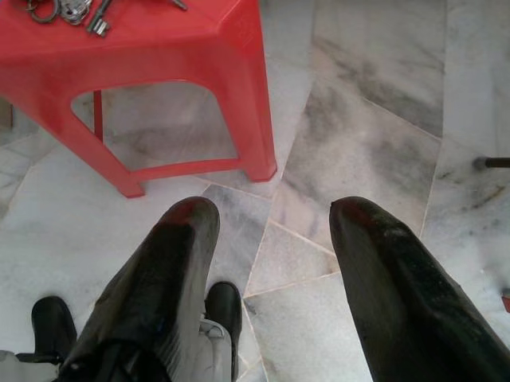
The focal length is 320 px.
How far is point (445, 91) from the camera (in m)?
0.738
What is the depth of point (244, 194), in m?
0.683
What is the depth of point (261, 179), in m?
0.666
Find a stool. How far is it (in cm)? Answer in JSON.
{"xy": [168, 56], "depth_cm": 27.8}
